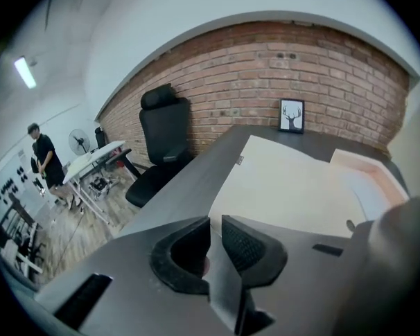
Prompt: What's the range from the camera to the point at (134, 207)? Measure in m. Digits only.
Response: 1.138

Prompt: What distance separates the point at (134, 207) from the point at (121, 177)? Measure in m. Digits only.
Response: 1.069

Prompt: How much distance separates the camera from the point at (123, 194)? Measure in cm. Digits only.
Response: 136.4

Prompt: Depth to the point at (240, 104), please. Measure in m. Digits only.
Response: 0.598

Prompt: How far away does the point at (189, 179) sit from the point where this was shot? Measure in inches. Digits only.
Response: 11.0

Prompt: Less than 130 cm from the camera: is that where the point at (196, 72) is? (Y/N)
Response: Y

